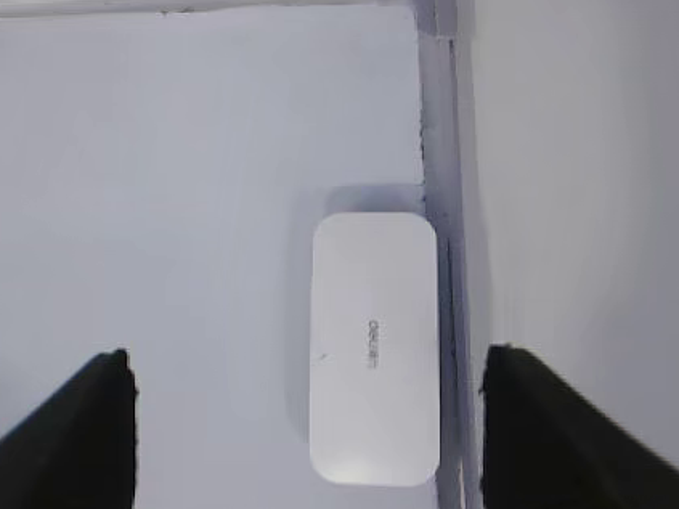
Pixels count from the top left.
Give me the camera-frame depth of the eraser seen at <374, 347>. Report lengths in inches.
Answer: about 15.0 inches
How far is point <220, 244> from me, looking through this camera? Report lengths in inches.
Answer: about 16.7 inches
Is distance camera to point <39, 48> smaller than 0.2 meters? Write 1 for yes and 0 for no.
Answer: 0
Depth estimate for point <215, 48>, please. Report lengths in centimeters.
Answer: about 44.2 centimeters
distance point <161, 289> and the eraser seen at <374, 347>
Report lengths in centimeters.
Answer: about 12.3 centimeters
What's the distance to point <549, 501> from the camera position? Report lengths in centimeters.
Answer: about 9.5 centimeters
